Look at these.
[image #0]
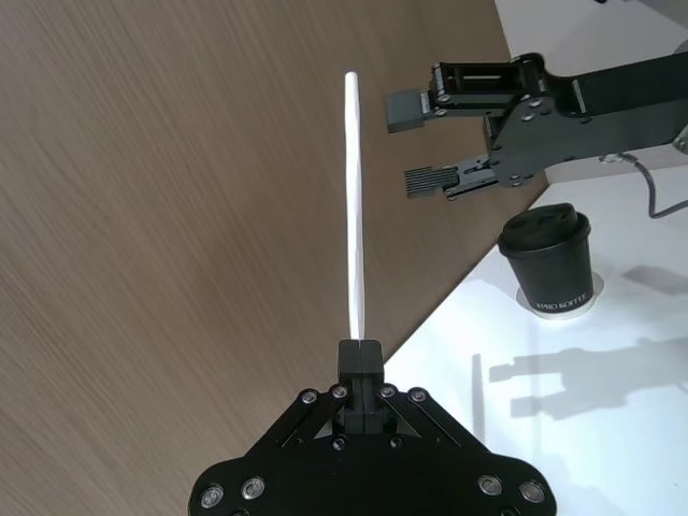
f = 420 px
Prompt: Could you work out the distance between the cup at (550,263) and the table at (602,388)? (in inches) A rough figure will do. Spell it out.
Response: five inches

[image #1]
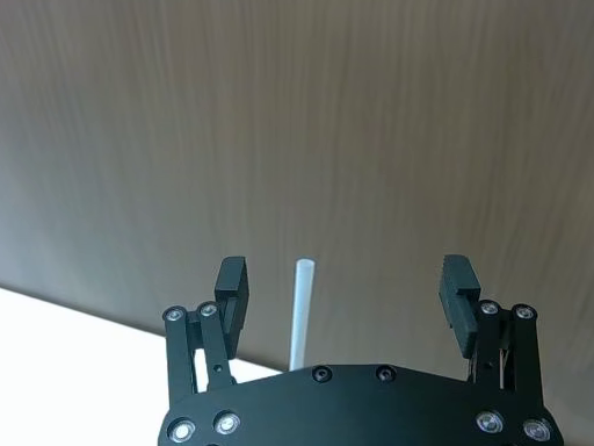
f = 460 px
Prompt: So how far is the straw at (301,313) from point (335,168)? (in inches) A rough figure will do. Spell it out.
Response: four inches

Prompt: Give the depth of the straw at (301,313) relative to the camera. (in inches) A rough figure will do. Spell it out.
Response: eight inches

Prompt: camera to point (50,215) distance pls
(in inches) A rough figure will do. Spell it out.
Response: sixteen inches

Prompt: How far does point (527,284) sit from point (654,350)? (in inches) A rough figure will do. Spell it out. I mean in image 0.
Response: five inches

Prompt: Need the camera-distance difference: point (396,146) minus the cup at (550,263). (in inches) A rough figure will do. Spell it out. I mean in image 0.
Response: five inches

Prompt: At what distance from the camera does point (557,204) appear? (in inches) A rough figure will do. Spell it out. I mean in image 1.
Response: ten inches

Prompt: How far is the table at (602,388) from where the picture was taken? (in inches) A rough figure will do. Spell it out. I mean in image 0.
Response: fourteen inches

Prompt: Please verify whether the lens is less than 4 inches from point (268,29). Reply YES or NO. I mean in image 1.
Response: NO

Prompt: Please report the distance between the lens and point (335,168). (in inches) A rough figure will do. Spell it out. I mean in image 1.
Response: eleven inches

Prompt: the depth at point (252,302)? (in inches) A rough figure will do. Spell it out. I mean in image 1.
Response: fourteen inches

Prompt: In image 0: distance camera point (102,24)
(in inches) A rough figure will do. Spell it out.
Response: thirteen inches

